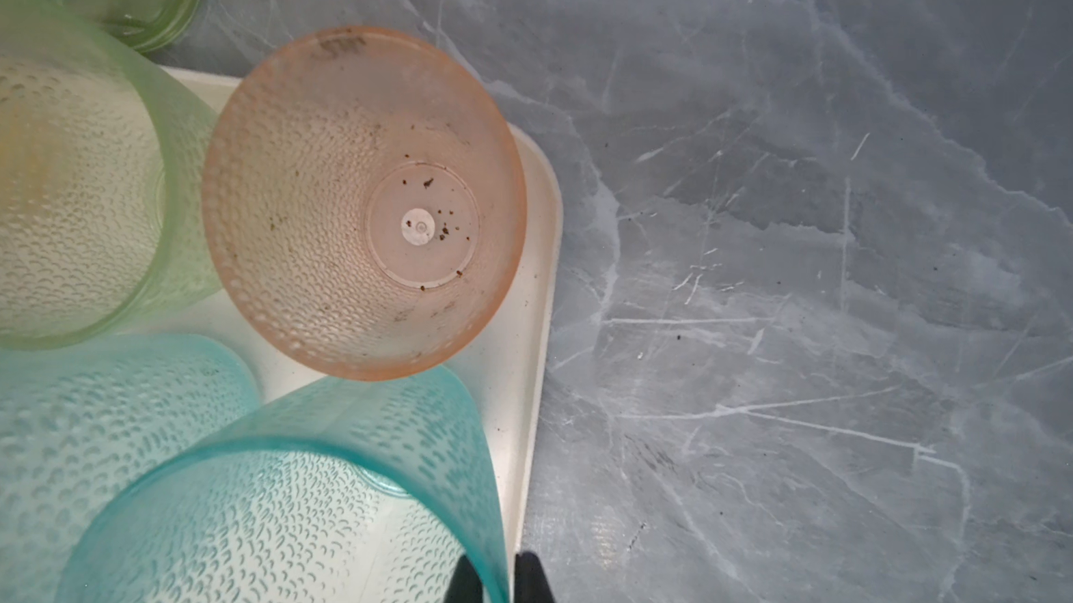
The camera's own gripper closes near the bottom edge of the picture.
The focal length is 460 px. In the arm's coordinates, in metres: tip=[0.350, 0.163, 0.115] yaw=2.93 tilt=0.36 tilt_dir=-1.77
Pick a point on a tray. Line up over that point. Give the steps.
Tray: at (501, 363)
Spot straight below the gripper: (501, 416)
Gap right in the image ≈ 0.000 m
Gap up in the image ≈ 0.021 m
Image right, in the arm's axes = (cos(yaw), sin(yaw)) = (cos(2.93), sin(2.93)) = (-0.978, 0.210)
Image up, in the arm's axes = (-sin(yaw), cos(yaw)) = (-0.210, -0.978)
Move = gap right · image right + gap up · image up = 0.000 · (-0.978, 0.210) + 0.021 · (-0.210, -0.978) = (-0.004, -0.021) m
New position = tip + move = (0.350, 0.163) + (-0.004, -0.021) = (0.346, 0.142) m
Distance to move = √((-0.004)² + (-0.021)²) = 0.021 m
Lined up before moving (within 0.02 m)? 0.021 ≥ 0.02, so no
